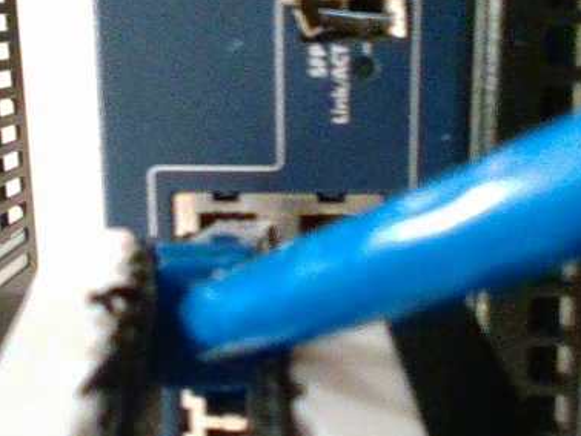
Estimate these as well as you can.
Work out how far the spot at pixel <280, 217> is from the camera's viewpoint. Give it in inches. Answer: about 4.6in
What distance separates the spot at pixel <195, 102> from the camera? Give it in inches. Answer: about 4.5in
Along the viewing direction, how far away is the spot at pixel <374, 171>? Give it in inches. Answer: about 4.5in
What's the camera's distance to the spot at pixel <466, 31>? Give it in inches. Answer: about 4.3in
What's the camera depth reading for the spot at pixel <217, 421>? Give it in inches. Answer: about 4.8in
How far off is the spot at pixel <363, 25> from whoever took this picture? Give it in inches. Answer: about 4.3in
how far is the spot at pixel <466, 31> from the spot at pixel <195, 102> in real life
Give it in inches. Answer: about 1.3in
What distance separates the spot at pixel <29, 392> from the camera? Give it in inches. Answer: about 2.9in
